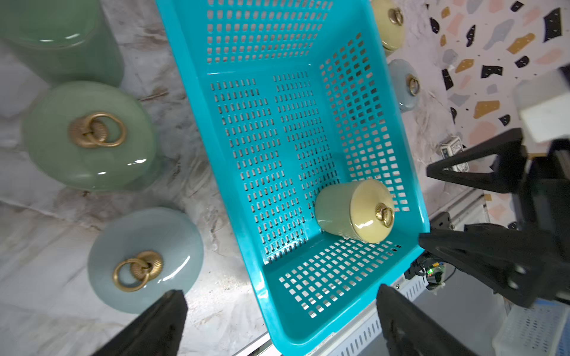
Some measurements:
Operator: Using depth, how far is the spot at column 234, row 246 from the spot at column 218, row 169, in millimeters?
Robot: 141 millimeters
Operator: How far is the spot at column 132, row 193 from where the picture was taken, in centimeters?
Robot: 22.7 centimeters
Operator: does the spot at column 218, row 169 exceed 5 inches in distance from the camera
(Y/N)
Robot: Y
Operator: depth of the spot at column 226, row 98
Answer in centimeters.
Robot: 27.7 centimeters
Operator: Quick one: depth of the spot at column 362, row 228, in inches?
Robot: 9.8 inches
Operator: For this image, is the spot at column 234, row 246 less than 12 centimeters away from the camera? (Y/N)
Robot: N
